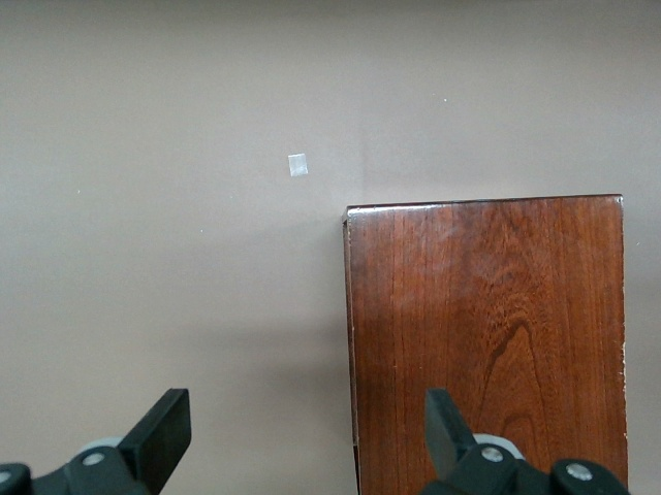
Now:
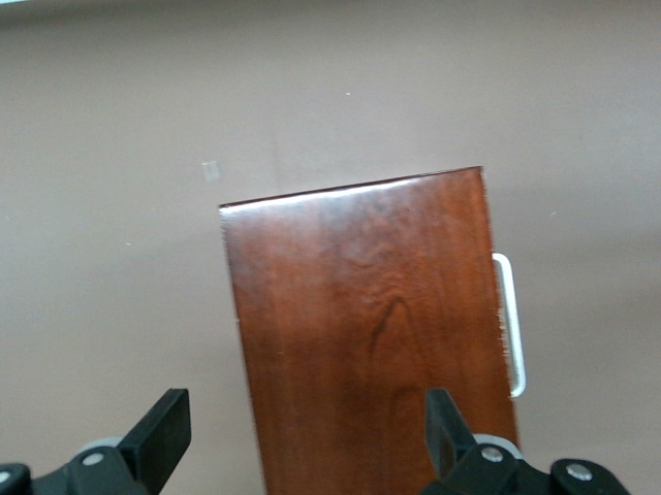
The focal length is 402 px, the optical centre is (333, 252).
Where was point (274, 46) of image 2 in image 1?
[375, 43]
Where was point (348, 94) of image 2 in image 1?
[445, 100]
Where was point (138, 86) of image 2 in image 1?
[230, 68]
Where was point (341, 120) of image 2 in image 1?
[435, 126]
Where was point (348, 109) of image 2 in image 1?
[444, 116]
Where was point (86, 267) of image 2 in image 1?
[154, 251]
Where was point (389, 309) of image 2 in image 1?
[512, 332]
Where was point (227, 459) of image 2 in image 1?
[281, 462]
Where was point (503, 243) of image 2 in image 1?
hidden
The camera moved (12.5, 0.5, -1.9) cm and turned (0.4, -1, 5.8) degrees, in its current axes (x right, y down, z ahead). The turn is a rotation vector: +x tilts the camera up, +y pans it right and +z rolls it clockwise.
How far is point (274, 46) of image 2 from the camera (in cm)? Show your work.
Same point in image 1: (375, 43)
Lens distortion: small
Without the rotation = (375, 43) rotated by (-0.4, 1, -5.8) degrees = (361, 43)
Shift in x = 361 - 274 = 87 px
Pixels from centre = 361 - 333 = 28 px
Depth = (focal length * move right - pixels from centre * move ahead) / shift = (402 * 12.5 - 28 * (-1.9)) / 87 = (5025 - (-53.2)) / 87 = 5078.2 / 87 = 58.4 cm
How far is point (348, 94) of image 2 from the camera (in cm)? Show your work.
Same point in image 1: (445, 100)
Lens distortion: small
Without the rotation = (445, 100) rotated by (-0.4, 1, -5.8) degrees = (436, 92)
Shift in x = 436 - 348 = 88 px
Pixels from centre = 436 - 333 = 103 px
Depth = (focal length * move right - pixels from centre * move ahead) / shift = (402 * 12.5 - 103 * (-1.9)) / 88 = (5025 - (-195.7)) / 88 = 5220.7 / 88 = 59.3 cm
